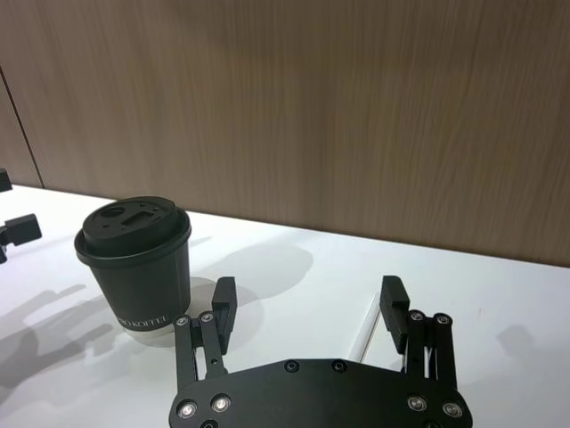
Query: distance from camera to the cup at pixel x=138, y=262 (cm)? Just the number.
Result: 25.5
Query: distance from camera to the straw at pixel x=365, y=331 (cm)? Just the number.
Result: 31.3
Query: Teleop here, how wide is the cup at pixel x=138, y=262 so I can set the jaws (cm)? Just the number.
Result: 8.0
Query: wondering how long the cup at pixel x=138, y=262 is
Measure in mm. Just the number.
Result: 113
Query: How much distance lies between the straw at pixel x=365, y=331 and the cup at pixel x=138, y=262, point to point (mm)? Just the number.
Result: 201
